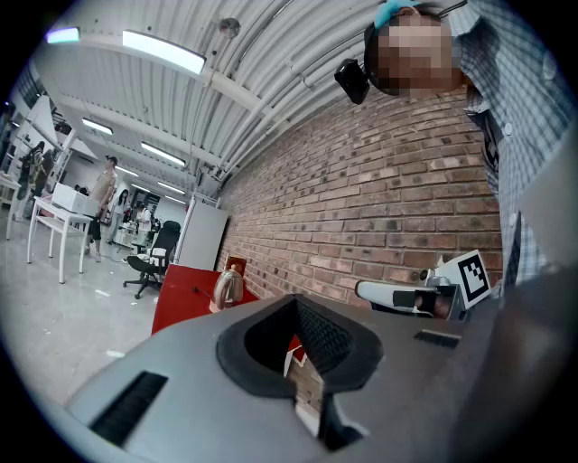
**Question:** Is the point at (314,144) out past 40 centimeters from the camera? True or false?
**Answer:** True.

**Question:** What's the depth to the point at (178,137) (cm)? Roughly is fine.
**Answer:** Roughly 213 centimeters.

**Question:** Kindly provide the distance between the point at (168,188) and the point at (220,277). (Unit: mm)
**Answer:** Roughly 4842 millimeters.

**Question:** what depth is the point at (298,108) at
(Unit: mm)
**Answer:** Roughly 1150 millimeters.

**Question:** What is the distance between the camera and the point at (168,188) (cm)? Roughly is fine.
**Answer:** Roughly 342 centimeters.

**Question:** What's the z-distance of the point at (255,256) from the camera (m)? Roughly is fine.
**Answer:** Roughly 1.10 meters.

